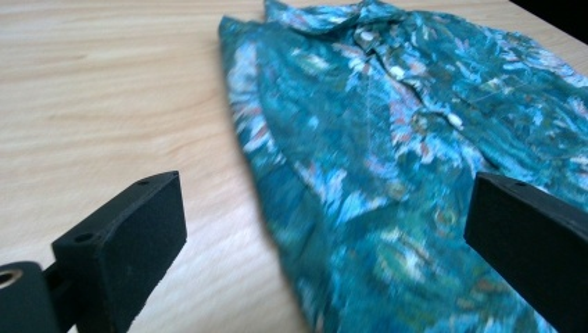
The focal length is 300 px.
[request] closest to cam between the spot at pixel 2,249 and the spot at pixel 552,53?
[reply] spot at pixel 2,249
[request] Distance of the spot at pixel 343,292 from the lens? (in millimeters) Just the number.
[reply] 139
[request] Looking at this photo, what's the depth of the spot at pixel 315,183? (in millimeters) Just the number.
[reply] 160
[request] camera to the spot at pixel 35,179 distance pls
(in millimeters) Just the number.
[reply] 147
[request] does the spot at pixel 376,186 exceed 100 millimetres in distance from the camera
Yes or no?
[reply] yes
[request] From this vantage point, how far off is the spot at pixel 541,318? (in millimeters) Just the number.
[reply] 147
